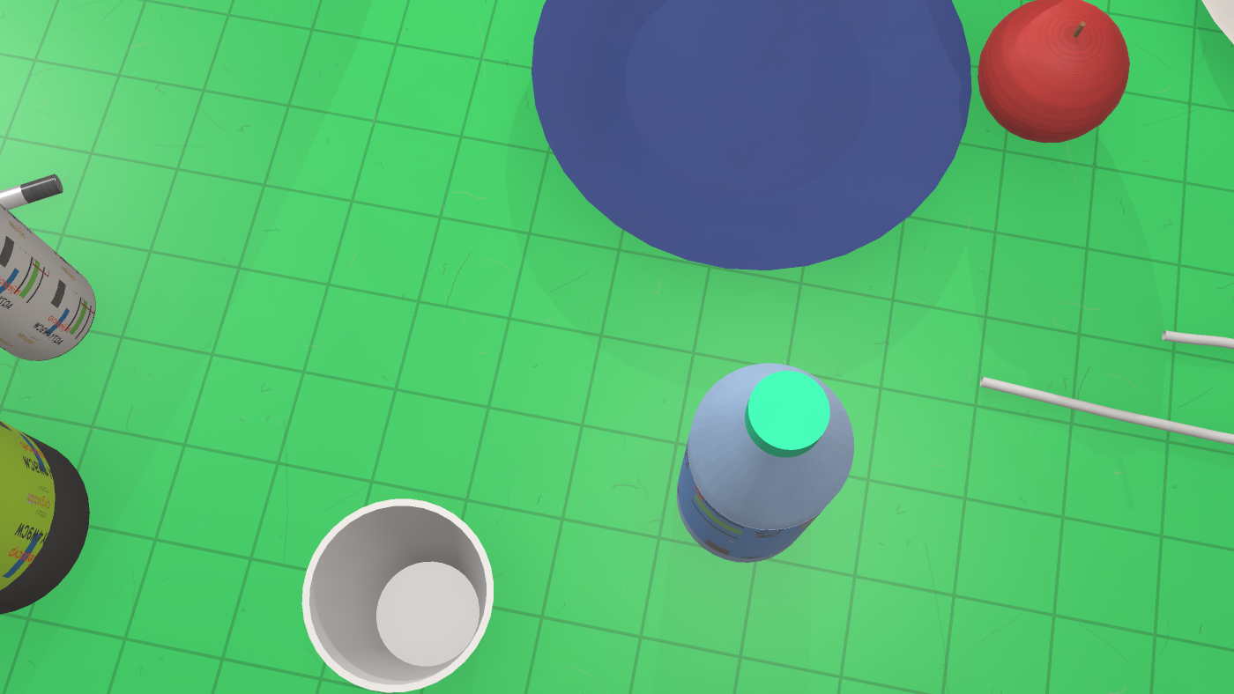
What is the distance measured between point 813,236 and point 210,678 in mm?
367

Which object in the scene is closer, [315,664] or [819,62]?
[315,664]

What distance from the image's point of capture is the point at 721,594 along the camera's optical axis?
603 millimetres

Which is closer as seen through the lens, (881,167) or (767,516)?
(767,516)

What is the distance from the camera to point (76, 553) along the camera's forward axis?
60.4 centimetres

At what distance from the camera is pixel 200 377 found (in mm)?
635

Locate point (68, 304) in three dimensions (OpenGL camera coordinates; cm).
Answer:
(-26.9, 2.1, -61.1)

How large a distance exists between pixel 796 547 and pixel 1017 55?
0.27 metres

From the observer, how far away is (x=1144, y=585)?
60.5 cm

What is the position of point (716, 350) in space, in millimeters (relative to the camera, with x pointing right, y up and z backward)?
(51, -2, -640)

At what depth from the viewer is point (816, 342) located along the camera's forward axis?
642 millimetres

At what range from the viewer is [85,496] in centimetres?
61.3

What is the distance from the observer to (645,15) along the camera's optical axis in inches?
27.30

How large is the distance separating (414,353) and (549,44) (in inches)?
7.17

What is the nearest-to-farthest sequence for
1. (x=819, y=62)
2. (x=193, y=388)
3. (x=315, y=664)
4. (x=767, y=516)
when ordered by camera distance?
(x=767, y=516) < (x=315, y=664) < (x=193, y=388) < (x=819, y=62)

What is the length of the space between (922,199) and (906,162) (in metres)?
0.03

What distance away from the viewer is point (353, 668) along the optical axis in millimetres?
516
